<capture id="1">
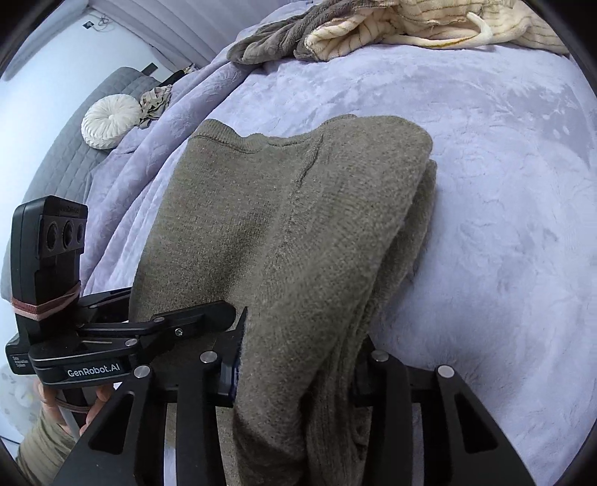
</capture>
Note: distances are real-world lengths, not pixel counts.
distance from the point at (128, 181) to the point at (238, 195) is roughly 43 cm
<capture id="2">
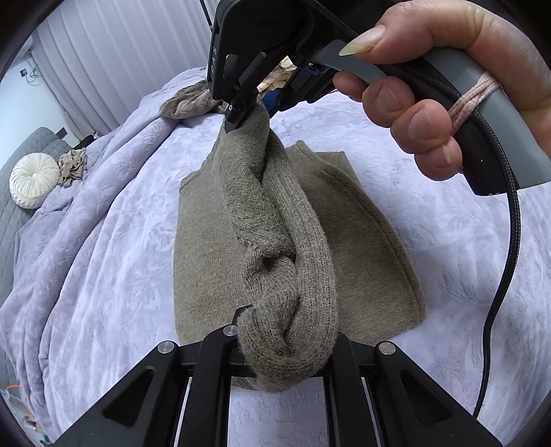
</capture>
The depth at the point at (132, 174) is 44 cm.
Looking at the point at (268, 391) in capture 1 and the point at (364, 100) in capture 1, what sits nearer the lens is the point at (268, 391) in capture 1.
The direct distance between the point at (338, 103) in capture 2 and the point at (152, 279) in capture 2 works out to 44 cm.
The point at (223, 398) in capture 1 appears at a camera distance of 7 cm.
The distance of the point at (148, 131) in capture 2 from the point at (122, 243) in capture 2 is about 34 cm.
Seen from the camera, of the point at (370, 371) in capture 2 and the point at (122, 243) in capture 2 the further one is the point at (122, 243) in capture 2.
